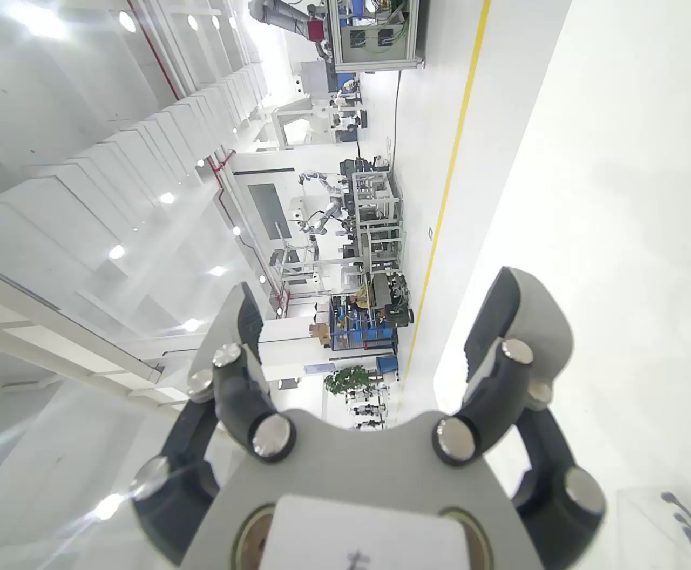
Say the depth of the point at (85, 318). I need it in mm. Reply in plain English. The point at (85, 318) appears at a camera distance of 3724 millimeters.
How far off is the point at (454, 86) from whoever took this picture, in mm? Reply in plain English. The camera is separated from the point at (454, 86) by 1972 millimeters.
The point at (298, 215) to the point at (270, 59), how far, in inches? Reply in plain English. Between the point at (298, 215) and the point at (270, 59), the distance is 140.7 inches.
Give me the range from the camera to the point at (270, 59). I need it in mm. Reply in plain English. From where the picture was taken, the point at (270, 59) is about 5602 millimeters away.
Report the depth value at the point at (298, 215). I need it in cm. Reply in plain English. The camera sees the point at (298, 215) at a depth of 667.3 centimeters.
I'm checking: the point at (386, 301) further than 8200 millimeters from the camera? no
